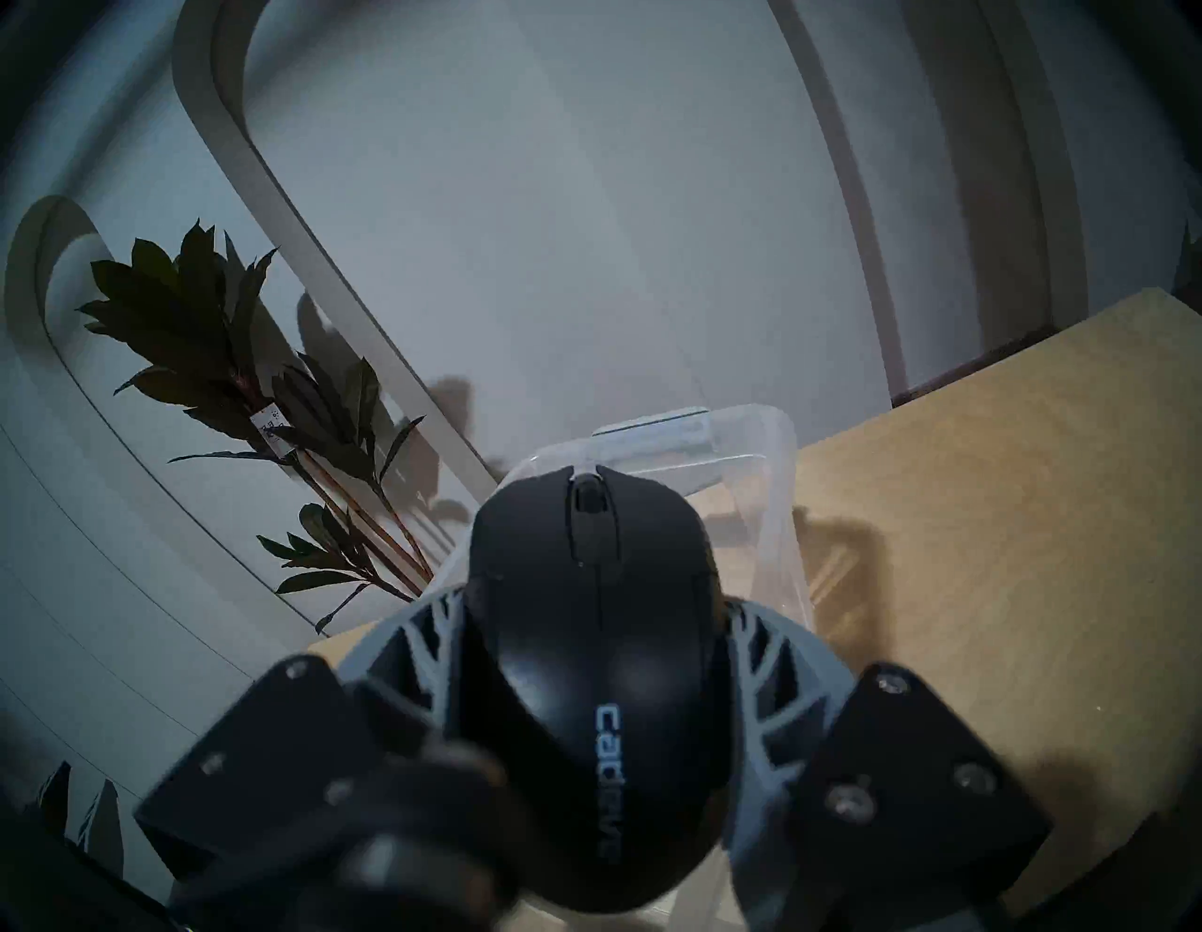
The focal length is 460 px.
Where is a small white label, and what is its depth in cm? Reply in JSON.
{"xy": [269, 419], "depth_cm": 106.5}
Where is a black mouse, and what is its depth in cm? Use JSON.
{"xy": [594, 655], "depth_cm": 8.4}
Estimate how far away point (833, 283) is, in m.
1.170
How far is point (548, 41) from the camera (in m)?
0.874
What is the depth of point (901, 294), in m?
1.359
